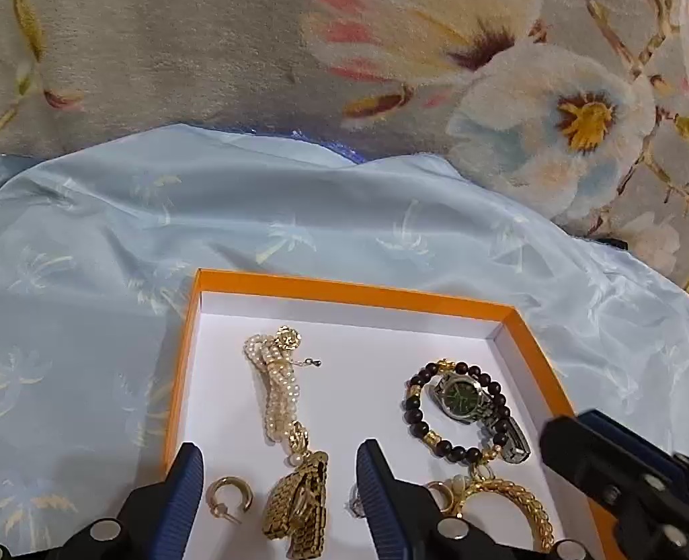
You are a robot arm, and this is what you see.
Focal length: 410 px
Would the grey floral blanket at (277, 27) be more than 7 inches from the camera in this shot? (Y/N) Y
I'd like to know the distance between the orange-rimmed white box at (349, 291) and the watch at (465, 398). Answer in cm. 8.9 centimetres
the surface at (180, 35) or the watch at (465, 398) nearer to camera the watch at (465, 398)
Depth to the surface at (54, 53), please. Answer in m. 0.234 metres
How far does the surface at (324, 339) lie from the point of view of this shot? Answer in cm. 23.8 centimetres
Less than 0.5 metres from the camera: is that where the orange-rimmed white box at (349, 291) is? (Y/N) Y
